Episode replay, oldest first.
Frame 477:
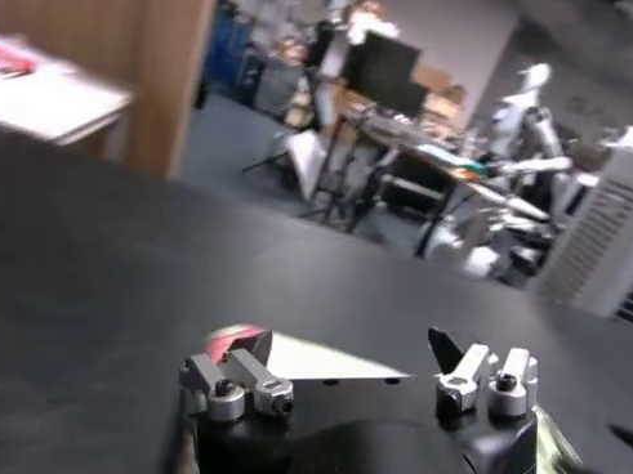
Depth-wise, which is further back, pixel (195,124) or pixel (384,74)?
pixel (195,124)
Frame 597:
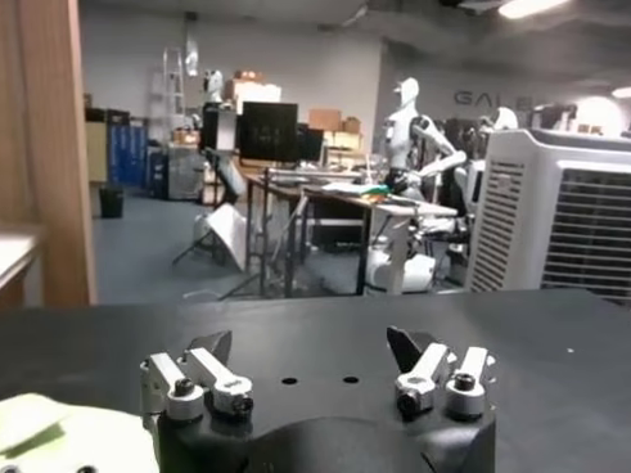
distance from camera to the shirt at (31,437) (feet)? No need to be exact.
1
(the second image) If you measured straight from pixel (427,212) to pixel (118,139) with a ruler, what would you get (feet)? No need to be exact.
22
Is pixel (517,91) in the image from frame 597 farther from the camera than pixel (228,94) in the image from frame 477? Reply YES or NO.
YES
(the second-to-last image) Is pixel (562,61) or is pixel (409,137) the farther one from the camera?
pixel (562,61)
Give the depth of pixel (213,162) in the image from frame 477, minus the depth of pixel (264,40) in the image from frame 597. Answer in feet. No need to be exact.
-13
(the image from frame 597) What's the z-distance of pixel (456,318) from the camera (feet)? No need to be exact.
2
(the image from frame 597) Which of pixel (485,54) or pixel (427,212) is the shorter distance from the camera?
pixel (427,212)
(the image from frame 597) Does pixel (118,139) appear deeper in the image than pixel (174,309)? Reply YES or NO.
YES
